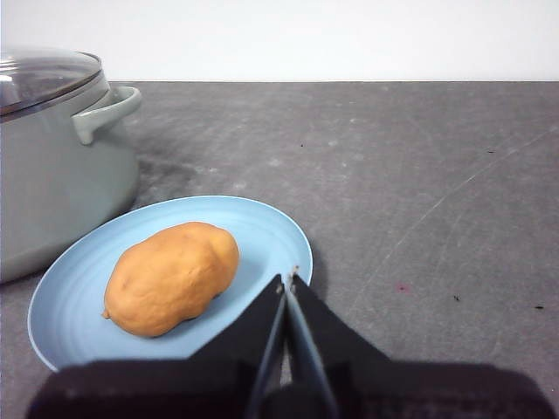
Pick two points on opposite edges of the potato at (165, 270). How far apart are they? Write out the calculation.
Physical size ≈ 6.2 cm
Opposite edges: (148, 237), (190, 319)
Size in the image = √((190 - 148)² + (319 - 237)²) = 92 px
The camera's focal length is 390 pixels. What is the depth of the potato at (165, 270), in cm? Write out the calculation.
Distance from the camera = focal length · physical size / size in the image = 390 · 6.2 / 92 = 26.3 cm
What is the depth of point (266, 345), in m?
0.09
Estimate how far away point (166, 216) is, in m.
0.37
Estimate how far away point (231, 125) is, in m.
0.59
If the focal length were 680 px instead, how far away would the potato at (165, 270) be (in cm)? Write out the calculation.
Distance from the camera = focal length · physical size / size in the image = 680 · 6.2 / 92 = 45.8 cm
